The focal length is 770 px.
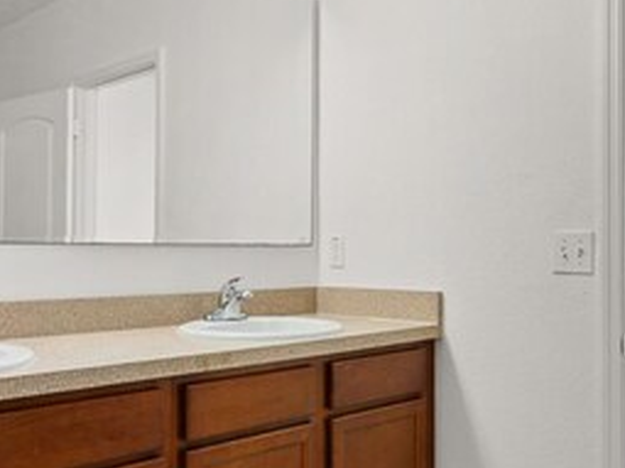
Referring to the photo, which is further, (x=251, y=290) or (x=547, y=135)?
(x=251, y=290)

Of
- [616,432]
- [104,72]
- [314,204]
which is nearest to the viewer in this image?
[616,432]

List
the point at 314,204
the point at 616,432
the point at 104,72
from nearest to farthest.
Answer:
the point at 616,432 → the point at 104,72 → the point at 314,204

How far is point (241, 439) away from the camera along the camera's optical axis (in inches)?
70.0

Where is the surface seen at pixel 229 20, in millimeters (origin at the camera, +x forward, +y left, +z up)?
(2456, 261, 672)

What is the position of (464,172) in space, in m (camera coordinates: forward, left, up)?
(2.20, -0.44, 0.17)

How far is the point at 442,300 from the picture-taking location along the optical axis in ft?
7.44

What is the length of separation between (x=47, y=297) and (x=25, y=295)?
58 mm

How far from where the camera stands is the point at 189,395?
5.50 ft

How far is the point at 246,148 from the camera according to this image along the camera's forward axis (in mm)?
2506

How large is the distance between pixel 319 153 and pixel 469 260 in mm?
709

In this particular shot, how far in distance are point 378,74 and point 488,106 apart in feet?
1.45

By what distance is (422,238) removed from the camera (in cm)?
232

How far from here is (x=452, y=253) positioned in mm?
2237

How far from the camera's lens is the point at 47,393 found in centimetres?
144

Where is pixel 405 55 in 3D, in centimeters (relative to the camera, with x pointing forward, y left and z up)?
(237, -29, 55)

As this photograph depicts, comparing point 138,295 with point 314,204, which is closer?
point 138,295

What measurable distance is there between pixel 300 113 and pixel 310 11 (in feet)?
1.16

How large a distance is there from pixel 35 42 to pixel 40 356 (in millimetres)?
891

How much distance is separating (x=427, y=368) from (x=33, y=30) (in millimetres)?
1439

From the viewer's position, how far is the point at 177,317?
90.2 inches

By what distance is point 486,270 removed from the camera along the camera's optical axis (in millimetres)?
2149
